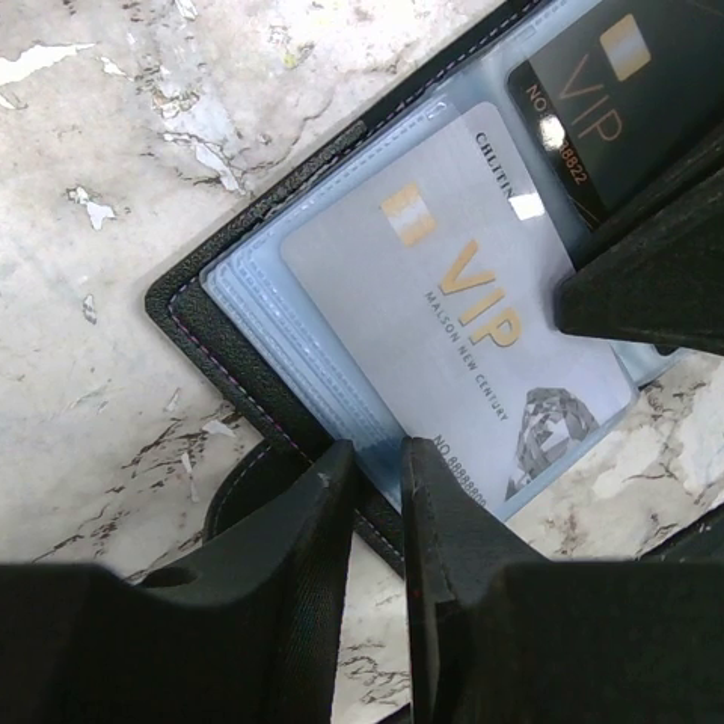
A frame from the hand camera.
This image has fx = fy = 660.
If the wrist camera were rolled a full turn about its viewing axis before the shot, which side of the grey card located at x=429, y=263 would the black VIP credit card located at x=637, y=79 appear on, left or right?
1) right 2) left

1) right

Moving from the grey card located at x=429, y=263 to the black VIP credit card located at x=637, y=79, does the horizontal pixel coordinate increase?
1) no 2) yes

2) yes

